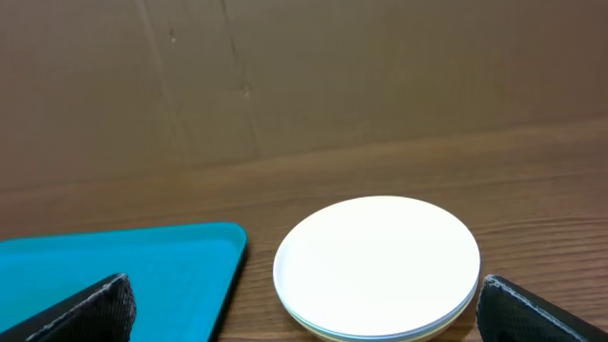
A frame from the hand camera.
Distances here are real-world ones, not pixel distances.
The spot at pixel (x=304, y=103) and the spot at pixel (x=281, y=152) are 4.0 inches apart.
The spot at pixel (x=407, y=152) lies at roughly 22.6 inches from the camera.
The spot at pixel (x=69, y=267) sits 17.9 inches from the camera.
